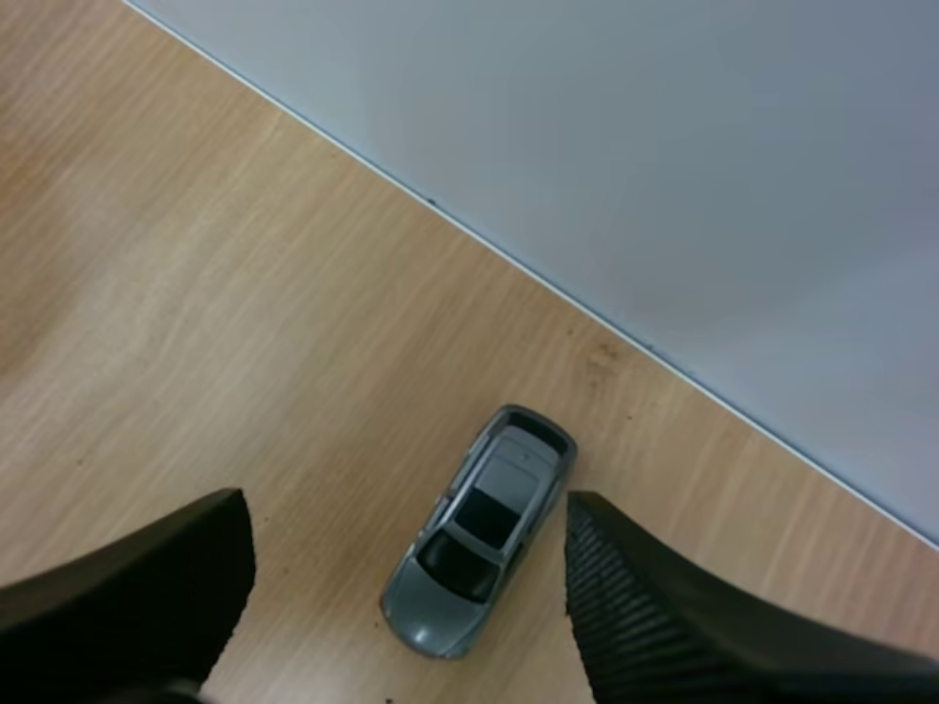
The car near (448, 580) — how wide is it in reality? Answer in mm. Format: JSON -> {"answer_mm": 24}
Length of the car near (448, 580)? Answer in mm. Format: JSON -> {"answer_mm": 66}
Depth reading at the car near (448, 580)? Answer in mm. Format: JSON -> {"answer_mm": 138}
